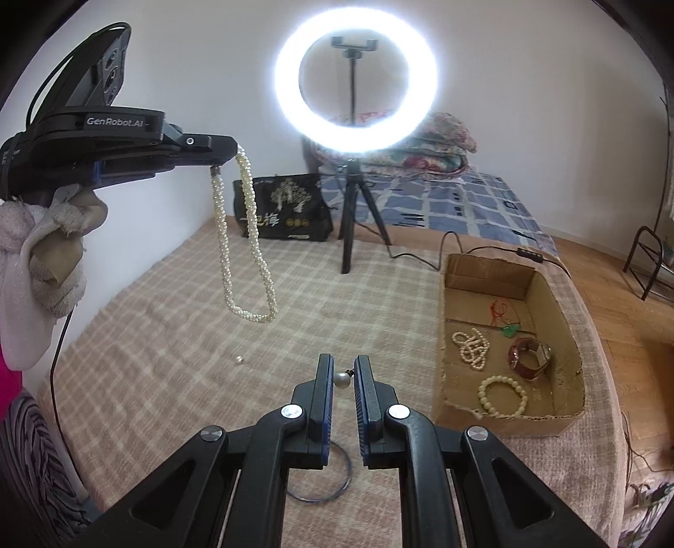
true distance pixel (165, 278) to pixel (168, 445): 39.8 cm
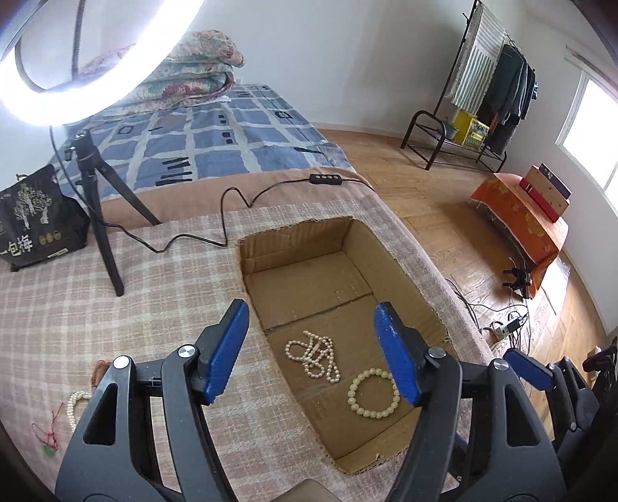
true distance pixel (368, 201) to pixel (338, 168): 13.0 cm
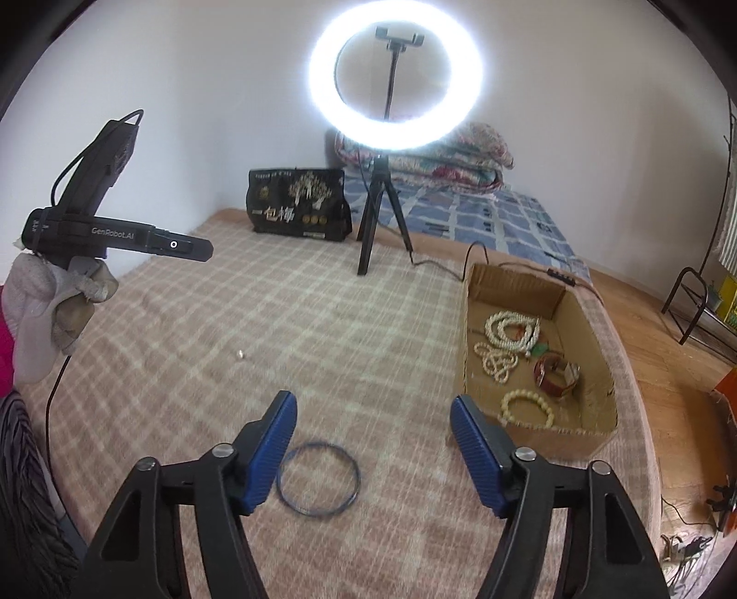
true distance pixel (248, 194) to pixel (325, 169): 19.7 cm
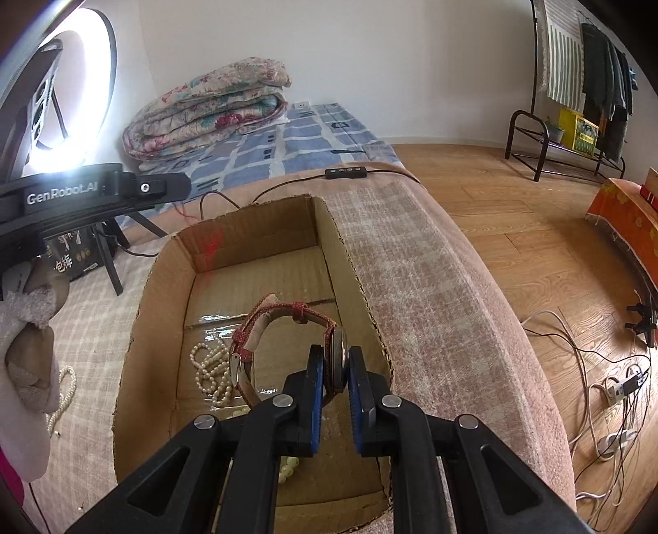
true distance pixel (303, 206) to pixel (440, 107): 157.6 cm
